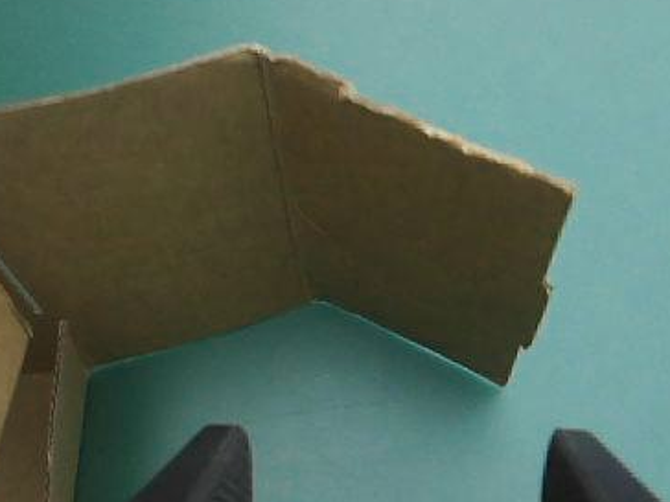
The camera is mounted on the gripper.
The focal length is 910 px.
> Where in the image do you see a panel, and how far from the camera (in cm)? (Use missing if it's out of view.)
(354, 241), 36.7 centimeters
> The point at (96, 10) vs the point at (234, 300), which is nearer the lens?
the point at (234, 300)
